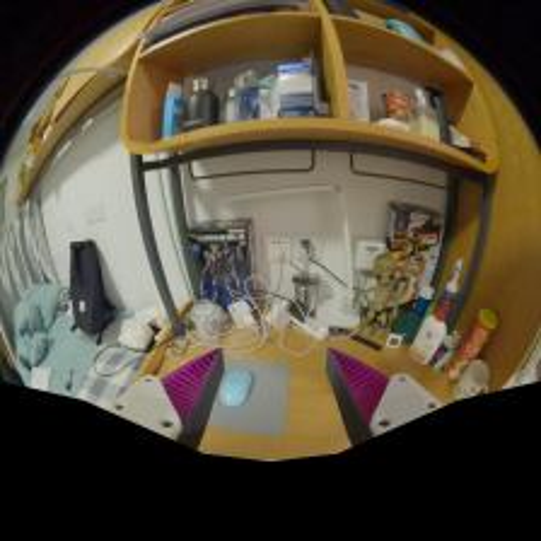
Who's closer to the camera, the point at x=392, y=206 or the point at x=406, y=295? point at x=392, y=206
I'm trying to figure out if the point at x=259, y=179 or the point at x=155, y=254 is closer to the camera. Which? point at x=155, y=254
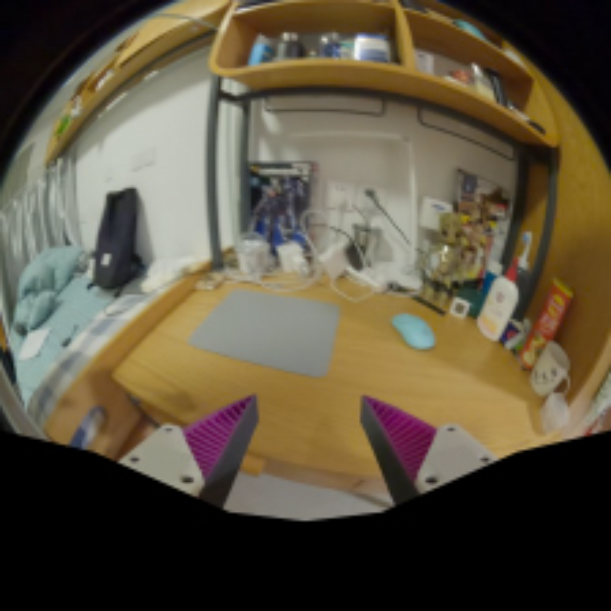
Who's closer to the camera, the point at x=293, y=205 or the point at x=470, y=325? point at x=470, y=325
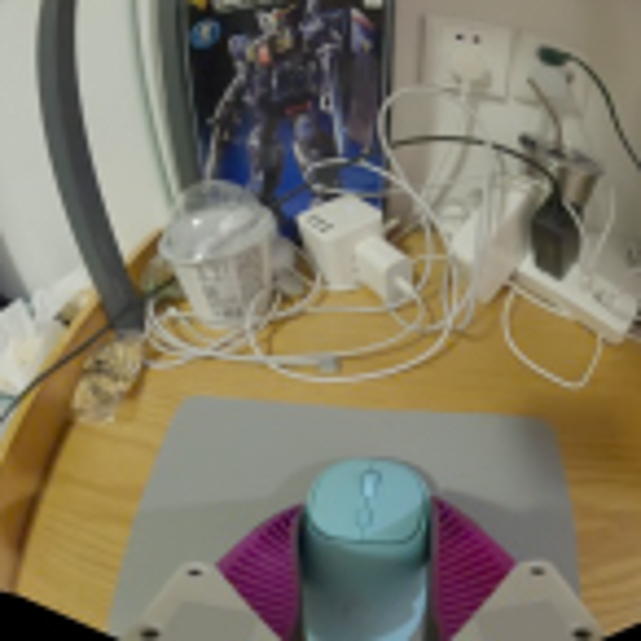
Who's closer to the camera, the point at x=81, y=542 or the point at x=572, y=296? point at x=81, y=542
